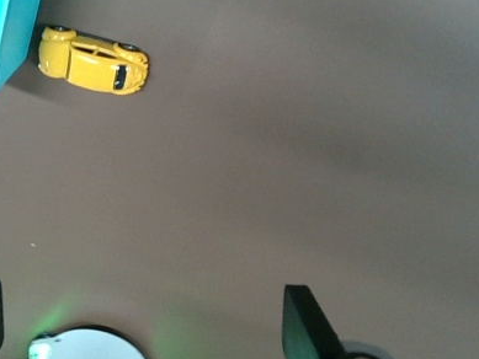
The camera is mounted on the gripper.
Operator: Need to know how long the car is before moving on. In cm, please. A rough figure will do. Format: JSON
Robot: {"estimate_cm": 11}
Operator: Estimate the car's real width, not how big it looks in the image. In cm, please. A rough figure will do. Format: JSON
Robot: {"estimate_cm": 5}
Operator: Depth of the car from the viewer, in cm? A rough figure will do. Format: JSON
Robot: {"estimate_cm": 44}
